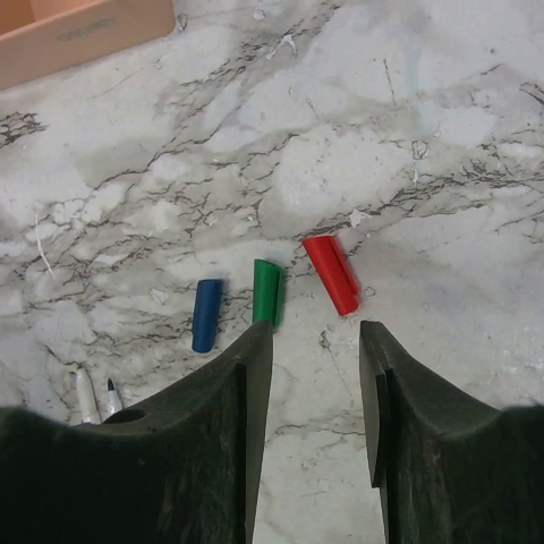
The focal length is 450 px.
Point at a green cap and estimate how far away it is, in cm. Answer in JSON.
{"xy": [270, 277], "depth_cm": 22.5}
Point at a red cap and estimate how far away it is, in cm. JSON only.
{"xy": [323, 248], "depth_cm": 21.5}
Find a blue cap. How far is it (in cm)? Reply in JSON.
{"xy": [210, 289], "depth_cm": 23.3}
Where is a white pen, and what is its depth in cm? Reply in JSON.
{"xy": [86, 396], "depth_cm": 26.9}
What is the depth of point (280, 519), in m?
0.258
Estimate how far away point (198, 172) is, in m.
0.234
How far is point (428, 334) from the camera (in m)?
0.220
